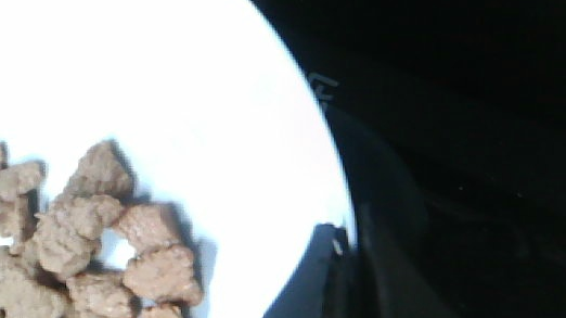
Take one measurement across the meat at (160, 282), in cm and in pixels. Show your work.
True size ≈ 1.4 cm
Endpoints: (154, 252), (165, 300)
Size in the image = sqrt((165 - 154)^2 + (300 - 252)^2) = 49 px
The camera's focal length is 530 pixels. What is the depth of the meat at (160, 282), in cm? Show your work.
Depth = focal length * true size / size in the image = 530 * 1.4 / 49 = 15.1 cm
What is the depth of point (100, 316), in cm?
14.9
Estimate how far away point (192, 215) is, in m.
0.148
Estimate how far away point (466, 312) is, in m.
0.186
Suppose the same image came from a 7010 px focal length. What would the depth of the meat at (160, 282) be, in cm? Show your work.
Depth = focal length * true size / size in the image = 7010 * 1.4 / 49 = 200.3 cm
